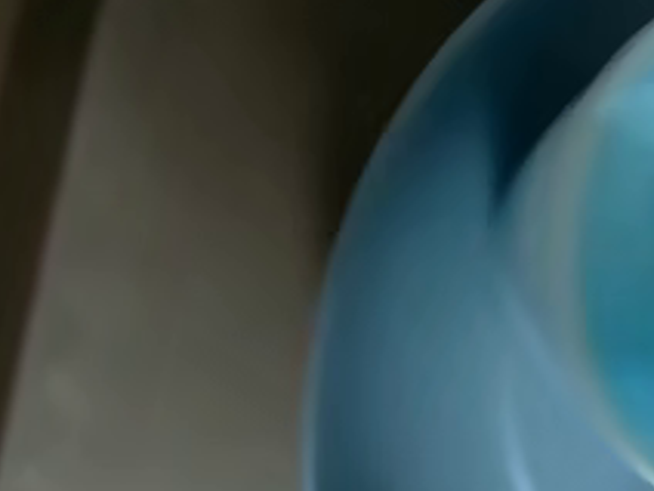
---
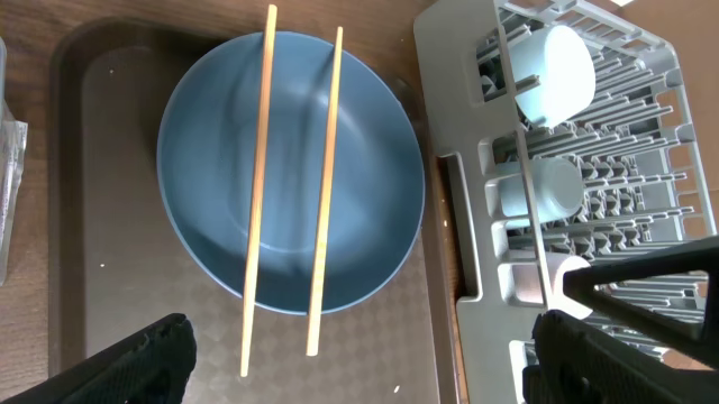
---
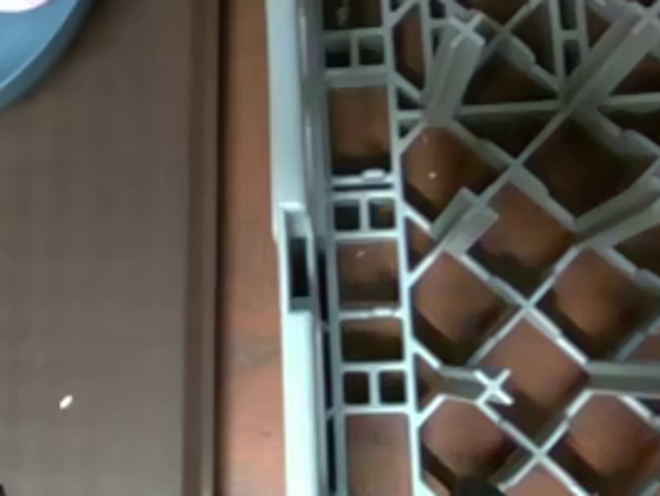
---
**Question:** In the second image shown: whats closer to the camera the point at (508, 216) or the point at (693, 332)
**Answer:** I'd say the point at (693, 332).

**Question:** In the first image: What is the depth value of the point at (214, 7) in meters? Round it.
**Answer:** Roughly 0.20 metres from the viewpoint.

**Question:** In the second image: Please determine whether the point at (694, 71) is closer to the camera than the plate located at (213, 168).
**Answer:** No

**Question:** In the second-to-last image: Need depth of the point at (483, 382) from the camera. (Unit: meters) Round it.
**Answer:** Around 0.36 metres.

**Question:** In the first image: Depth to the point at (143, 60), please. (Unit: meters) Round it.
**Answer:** It's about 0.20 metres away.

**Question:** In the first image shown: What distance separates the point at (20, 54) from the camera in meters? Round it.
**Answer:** Roughly 0.20 metres from the viewpoint.

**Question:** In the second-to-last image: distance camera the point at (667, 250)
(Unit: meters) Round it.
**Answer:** The depth is 0.18 metres.

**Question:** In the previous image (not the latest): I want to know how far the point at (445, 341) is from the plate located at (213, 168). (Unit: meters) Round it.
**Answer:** Roughly 0.26 metres in a straight line.

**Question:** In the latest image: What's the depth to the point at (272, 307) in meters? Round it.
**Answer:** Depth: 0.33 metres.

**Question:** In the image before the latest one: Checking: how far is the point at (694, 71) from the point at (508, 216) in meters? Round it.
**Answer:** My estimate is 0.62 metres.

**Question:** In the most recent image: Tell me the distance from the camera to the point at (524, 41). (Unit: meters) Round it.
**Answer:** Roughly 0.34 metres.

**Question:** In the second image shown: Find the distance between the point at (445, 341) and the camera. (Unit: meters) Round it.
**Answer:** I'd say 0.35 metres.

